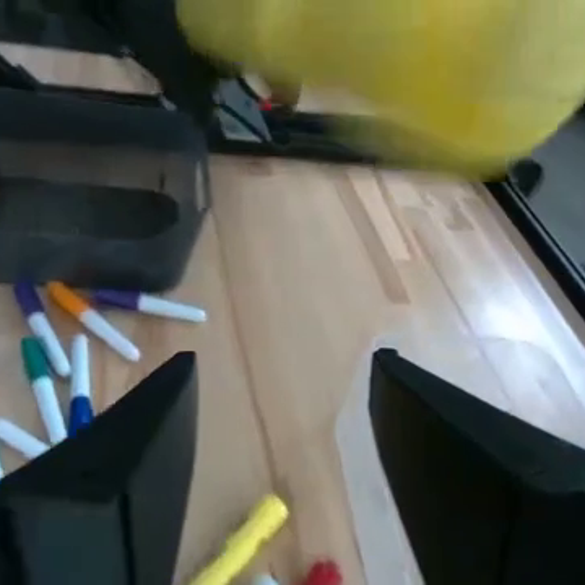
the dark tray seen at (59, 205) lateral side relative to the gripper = Left.
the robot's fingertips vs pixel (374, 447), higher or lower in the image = Higher.
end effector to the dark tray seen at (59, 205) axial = 35.1 cm.
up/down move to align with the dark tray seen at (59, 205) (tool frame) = 3.8 cm down.
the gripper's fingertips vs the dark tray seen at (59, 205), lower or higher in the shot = Lower.
